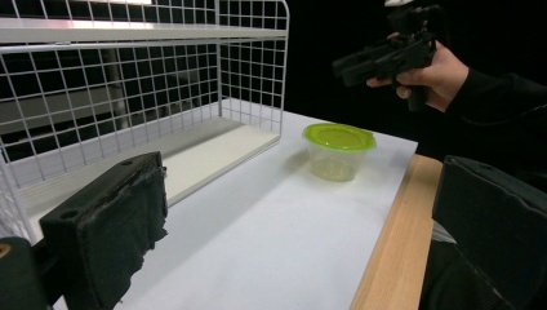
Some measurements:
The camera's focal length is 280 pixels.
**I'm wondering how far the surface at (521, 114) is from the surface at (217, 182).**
41.0cm

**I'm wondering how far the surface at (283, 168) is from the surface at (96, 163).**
27.5cm

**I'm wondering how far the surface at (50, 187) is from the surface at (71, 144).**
15.5cm

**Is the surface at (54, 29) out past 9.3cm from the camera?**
yes

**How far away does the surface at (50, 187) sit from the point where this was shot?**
34.0cm

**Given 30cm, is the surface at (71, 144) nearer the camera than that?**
no

